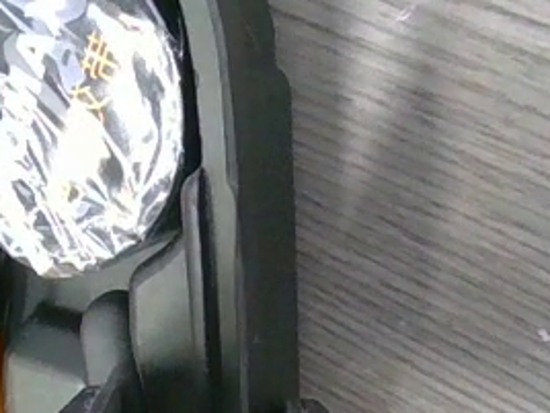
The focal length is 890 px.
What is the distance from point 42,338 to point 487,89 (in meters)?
0.09

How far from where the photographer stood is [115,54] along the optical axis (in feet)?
0.41

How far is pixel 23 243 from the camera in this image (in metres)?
0.14

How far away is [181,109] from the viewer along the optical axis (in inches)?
4.88

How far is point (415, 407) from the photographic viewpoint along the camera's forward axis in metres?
0.15

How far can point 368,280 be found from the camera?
0.495 feet

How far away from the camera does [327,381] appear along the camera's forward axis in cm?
15.9

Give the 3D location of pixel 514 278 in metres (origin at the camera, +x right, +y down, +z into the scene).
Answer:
(0.037, 0.011, 0.140)

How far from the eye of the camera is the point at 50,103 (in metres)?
0.13

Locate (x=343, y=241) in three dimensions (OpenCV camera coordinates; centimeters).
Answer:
(1.1, 0.6, 15.1)

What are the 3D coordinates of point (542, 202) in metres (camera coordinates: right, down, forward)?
(0.039, 0.000, 0.135)

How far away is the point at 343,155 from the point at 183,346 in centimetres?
4.1

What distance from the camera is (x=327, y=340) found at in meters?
0.16

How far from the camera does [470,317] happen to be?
14.4cm

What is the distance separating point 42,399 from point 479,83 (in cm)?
9.4
